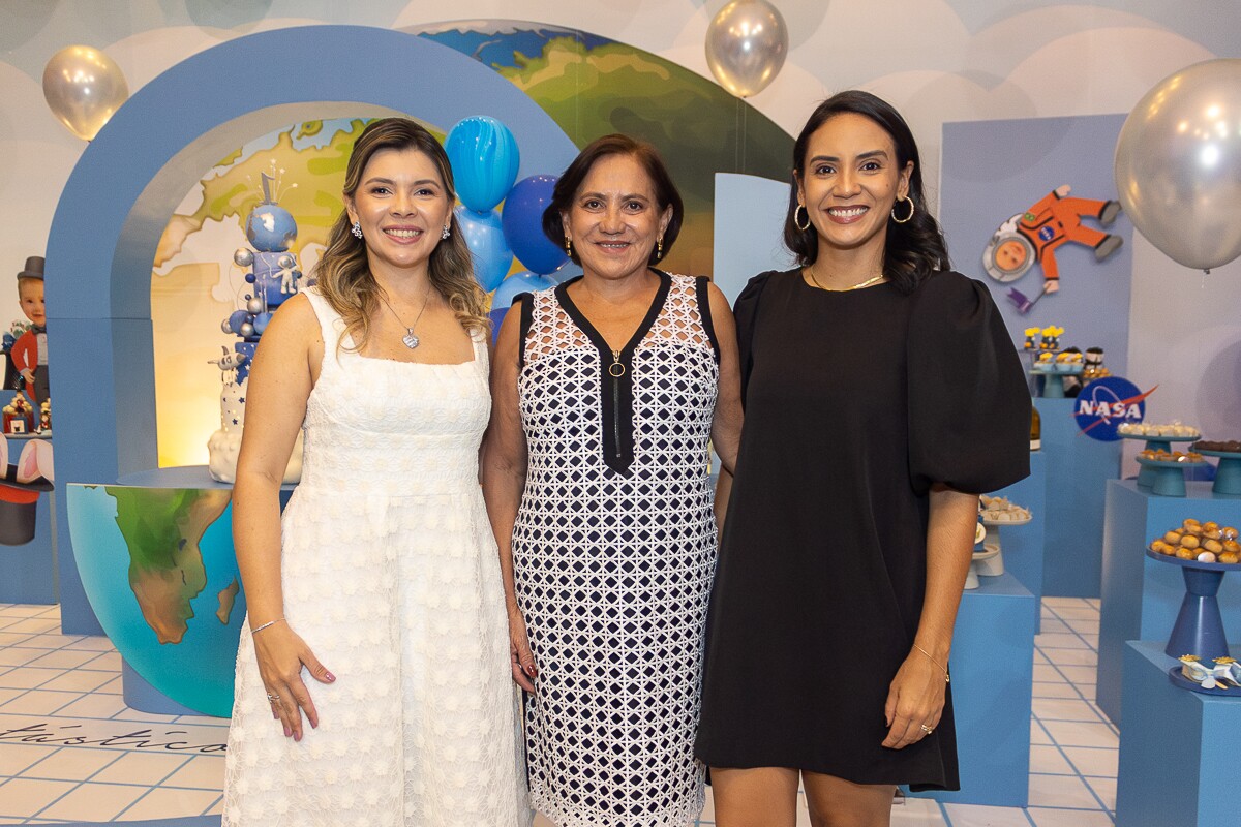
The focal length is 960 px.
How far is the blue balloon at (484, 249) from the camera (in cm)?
300.0
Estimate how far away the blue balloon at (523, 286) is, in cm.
292.8
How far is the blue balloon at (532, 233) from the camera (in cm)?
282.6
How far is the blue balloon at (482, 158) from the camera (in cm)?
283.6
